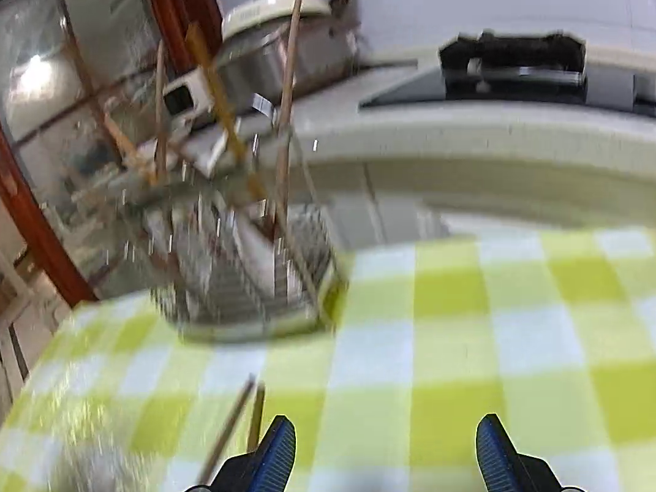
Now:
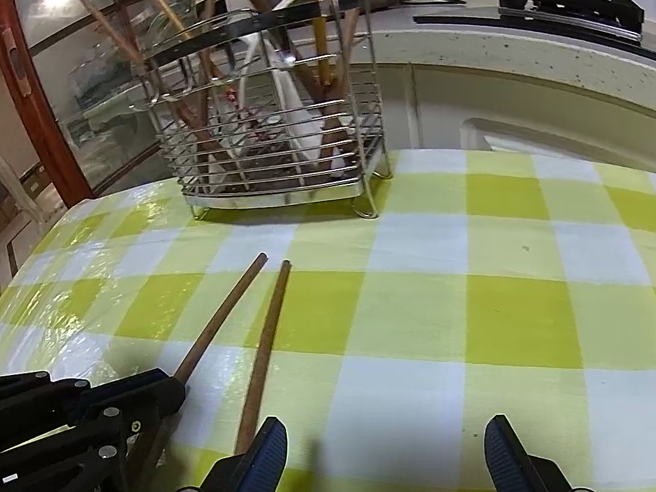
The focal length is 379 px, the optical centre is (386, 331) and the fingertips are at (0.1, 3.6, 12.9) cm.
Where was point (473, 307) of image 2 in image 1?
[416, 417]
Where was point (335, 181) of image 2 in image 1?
[292, 306]
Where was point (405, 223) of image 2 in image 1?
[358, 338]
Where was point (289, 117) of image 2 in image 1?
[245, 249]
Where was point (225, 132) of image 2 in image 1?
[193, 271]
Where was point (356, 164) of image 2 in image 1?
[307, 292]
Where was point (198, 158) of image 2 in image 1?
[176, 293]
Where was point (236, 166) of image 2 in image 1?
[208, 300]
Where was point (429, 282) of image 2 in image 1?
[379, 397]
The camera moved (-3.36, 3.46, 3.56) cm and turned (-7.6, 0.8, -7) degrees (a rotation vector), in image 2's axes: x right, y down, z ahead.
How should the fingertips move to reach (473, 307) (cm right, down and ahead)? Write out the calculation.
In image 1: (416, 417)
Lens distortion: small
Corrected for the turn = (416, 417) rotated by (7.6, -0.8, 7) degrees = (403, 368)
Parallax in x = 403 - 473 = -70 px
Pixels from centre = 403 - 386 = 17 px
Depth = (focal length * move right - pixels from centre * move ahead) / parallax = (379 * (-3.36) - 17 * 3.56) / (-70) = (-1273.44 - 60.52) / (-70) = -1333.96 / (-70) = 19.1 cm
Right of the camera = (x - centre x) * depth / focal length = (473 - 386) * 19.1 / 379 = 4.4 cm
Down from the camera = (y - centre y) * depth / focal length = (307 - 331) * 19.1 / 379 = -1.2 cm
From the fingertips = (right, down, depth) - fingertips = (4.4, -1.2, 19.1) - (0.1, 3.6, 12.9) = (4.3, -4.8, 6.2) cm
Between the fingers? no
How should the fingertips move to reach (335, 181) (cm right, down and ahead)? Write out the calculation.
In image 1: (292, 306)
Lens distortion: too large to triangulate
Depth ~ 22.1 cm
Right of the camera ~ -3.2 cm
Down from the camera ~ -9.4 cm
From the fingertips = (right, down, depth) - fingertips = (-3.2, -9.4, 22.1) - (0.1, 3.6, 12.9) = (-3.3, -13.0, 9.2) cm
Between the fingers? no
